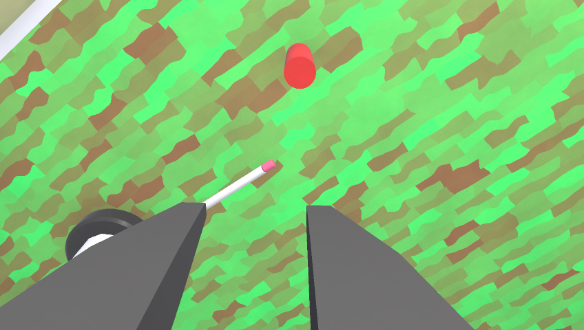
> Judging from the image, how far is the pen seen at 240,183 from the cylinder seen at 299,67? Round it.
approx 15 centimeters
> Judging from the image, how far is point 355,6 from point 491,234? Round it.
approx 27 centimeters
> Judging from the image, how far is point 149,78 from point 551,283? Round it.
approx 46 centimeters
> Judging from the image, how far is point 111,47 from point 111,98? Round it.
approx 5 centimeters
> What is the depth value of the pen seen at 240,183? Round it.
42 centimeters, roughly.
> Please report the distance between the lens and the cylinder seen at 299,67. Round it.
30 centimeters from the camera.
